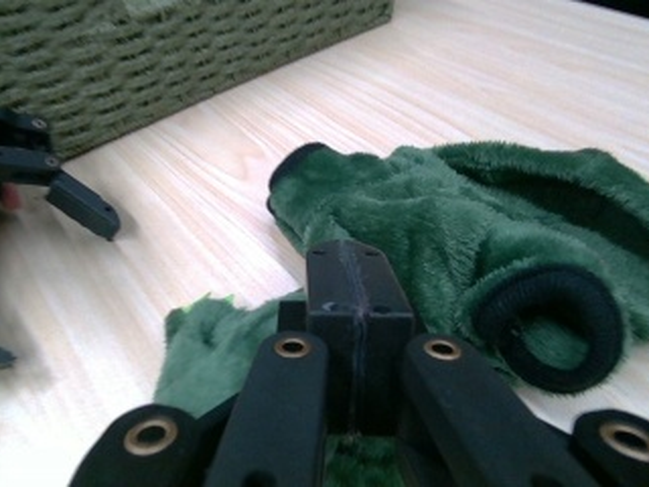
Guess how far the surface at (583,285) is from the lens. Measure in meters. Around 0.13m.
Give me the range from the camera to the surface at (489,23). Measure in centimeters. Estimated at 40cm.
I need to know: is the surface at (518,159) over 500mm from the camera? No
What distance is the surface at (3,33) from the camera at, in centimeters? That's 23cm.
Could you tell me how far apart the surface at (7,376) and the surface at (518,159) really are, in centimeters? roughly 26cm
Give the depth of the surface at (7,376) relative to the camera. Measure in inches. It's 8in away.
